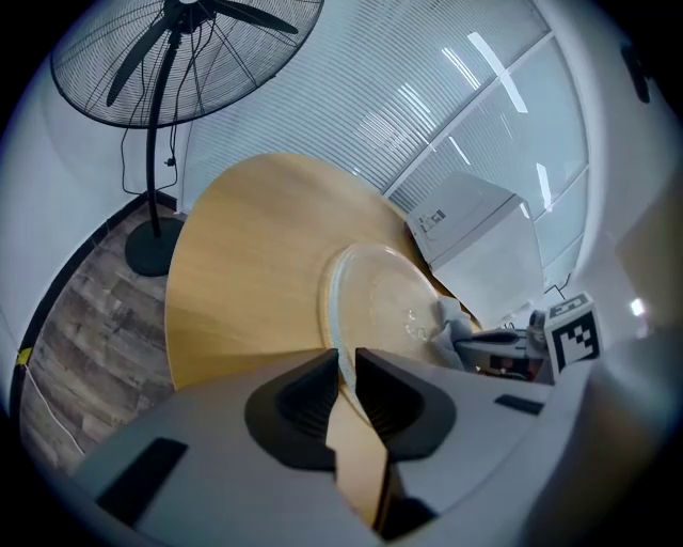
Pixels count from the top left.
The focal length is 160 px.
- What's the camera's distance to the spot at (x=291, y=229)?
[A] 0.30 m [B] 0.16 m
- B
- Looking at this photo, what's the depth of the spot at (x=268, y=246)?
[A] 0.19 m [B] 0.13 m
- B
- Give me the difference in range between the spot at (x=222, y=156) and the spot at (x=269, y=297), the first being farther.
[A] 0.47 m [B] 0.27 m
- A
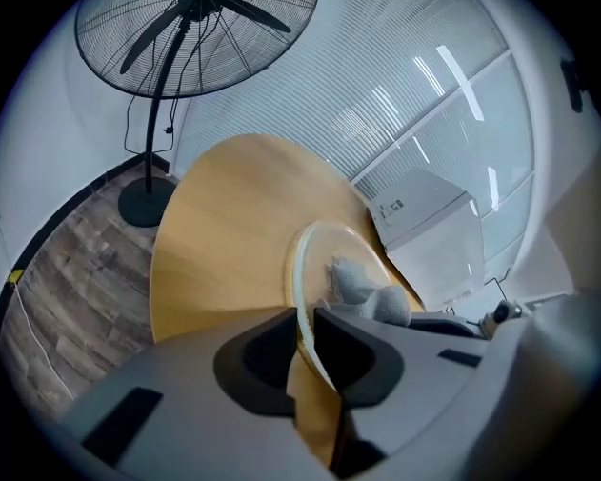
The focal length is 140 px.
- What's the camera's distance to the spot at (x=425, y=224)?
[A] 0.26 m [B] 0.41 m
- A
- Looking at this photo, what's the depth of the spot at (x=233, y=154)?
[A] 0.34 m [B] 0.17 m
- B
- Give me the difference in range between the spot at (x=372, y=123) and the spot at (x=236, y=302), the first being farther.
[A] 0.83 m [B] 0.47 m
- B
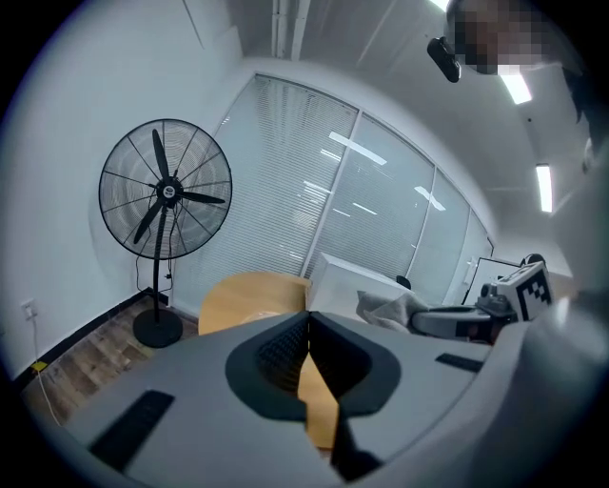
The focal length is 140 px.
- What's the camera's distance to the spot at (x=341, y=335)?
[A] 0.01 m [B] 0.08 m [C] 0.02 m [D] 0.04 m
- B
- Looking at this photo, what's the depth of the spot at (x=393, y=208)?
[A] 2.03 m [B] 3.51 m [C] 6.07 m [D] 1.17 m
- D
